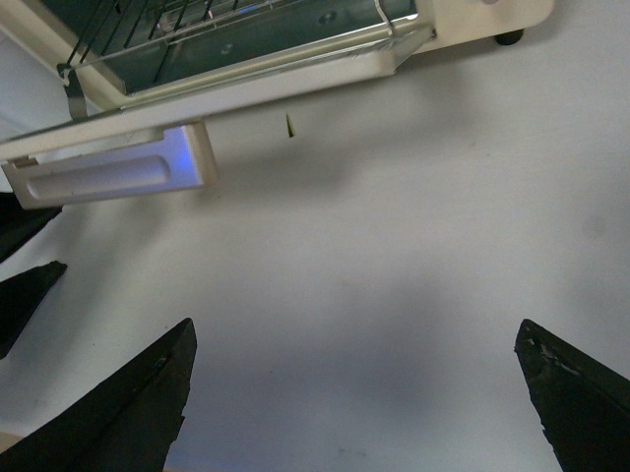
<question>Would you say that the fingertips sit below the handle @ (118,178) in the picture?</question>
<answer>yes</answer>
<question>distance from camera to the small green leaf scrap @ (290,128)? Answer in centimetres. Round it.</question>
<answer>31 cm</answer>
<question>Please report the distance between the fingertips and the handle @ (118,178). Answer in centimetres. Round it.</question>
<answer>16 cm</answer>
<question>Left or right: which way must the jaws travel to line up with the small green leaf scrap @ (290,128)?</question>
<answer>left</answer>
